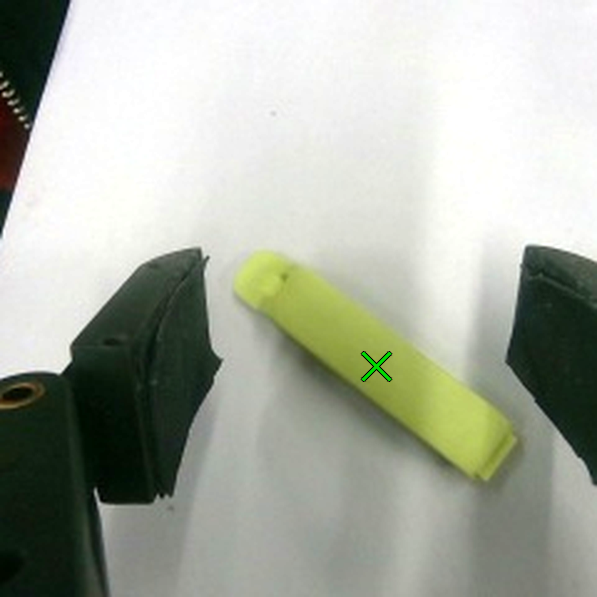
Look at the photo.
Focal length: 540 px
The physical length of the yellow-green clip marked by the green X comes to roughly 67 millimeters.
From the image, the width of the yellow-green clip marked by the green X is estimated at 13 millimeters.
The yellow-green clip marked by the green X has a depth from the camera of 103 millimeters.
